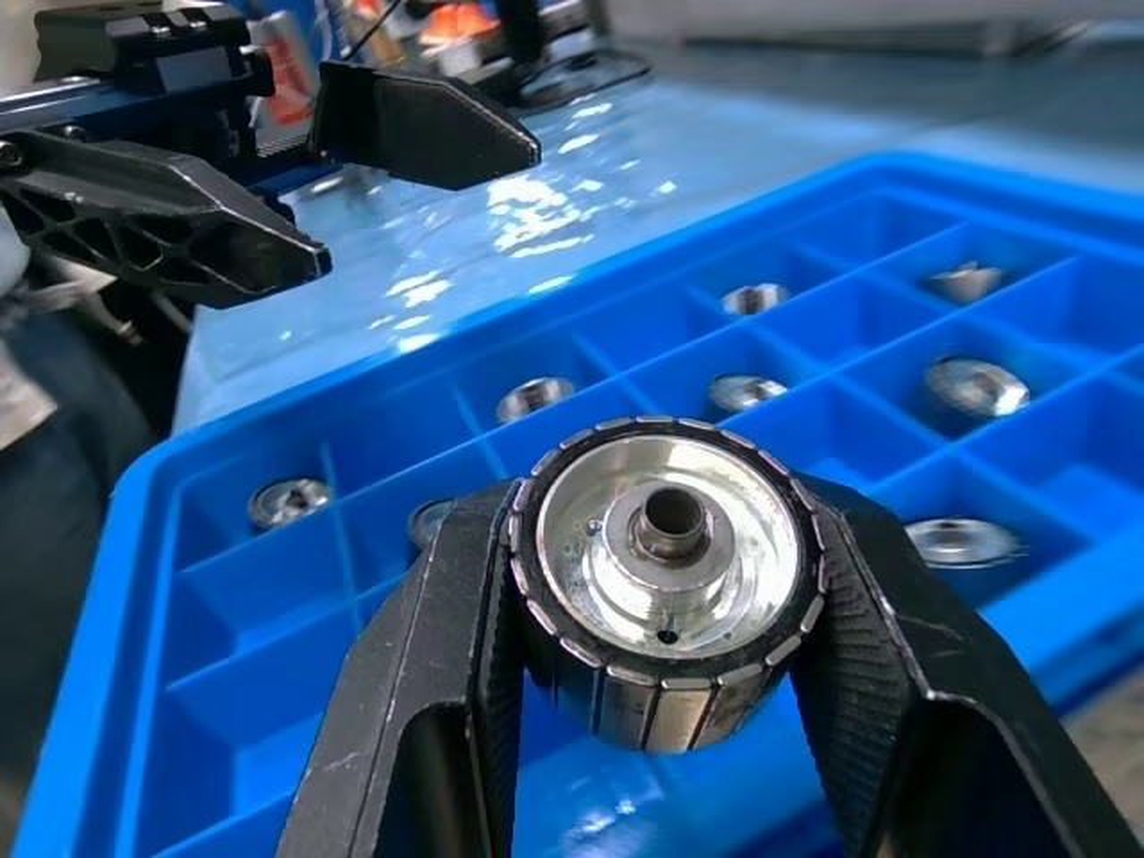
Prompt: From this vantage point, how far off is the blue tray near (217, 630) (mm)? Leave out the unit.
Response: 218

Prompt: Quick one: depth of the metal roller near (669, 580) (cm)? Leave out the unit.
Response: 7

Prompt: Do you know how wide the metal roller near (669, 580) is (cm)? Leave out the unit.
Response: 3

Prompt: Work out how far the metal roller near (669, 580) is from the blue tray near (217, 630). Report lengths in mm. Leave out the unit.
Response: 194

